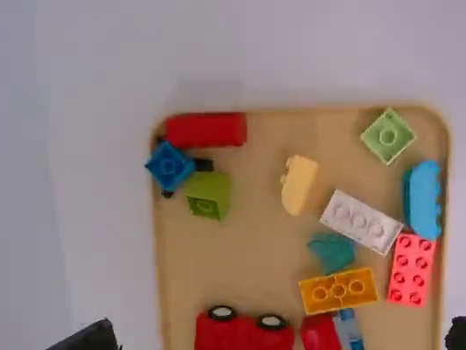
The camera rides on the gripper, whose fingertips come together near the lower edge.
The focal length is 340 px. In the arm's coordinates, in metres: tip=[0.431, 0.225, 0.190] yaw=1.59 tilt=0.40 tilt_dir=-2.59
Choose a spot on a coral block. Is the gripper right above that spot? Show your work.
Coral block: at (412, 269)
Going straight down, the gripper lands at: (333, 228)
Error right in the picture ≈ 0.066 m
Error up in the picture ≈ -0.034 m
Picture right, in the arm's axes = (cos(yaw), sin(yaw)) = (cos(1.59), sin(1.59)) = (-0.019, 1.000)
Picture up, in the arm's axes = (-sin(yaw), cos(yaw)) = (-1.000, -0.019)
Move = error right * picture right + error up * picture up = 0.066 * (-0.019, 1.000) + (-0.034) * (-1.000, -0.019) = (0.033, 0.067) m
New position = tip + move = (0.431, 0.225) + (0.033, 0.067) = (0.464, 0.292) m
Length of the move = sqrt(0.033^2 + 0.067^2) = 0.075 m
Lined up (within 0.02 m)? 0.075 >= 0.02, so no
